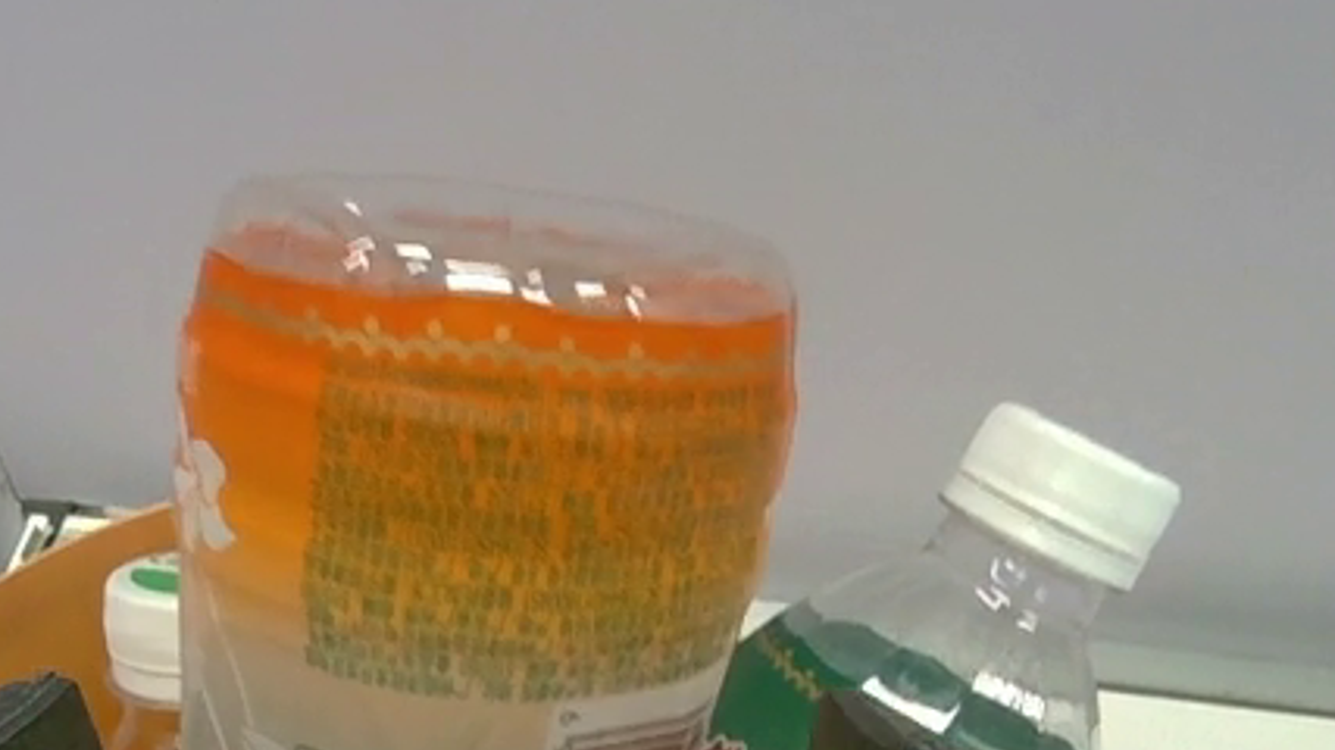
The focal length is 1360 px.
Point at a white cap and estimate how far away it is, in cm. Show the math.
Pixel: (1052, 492)
Endpoints: (971, 449), (1152, 542)
Size in pixels = sqrt((1152 - 971)^2 + (542 - 449)^2) = 203 px
Physical size ≈ 2.7 cm
Depth = focal length * physical size / size in pixels = 1360 * 2.7 / 203 = 18.1 cm
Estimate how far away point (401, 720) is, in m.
0.13
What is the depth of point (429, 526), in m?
0.12
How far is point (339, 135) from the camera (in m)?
0.45
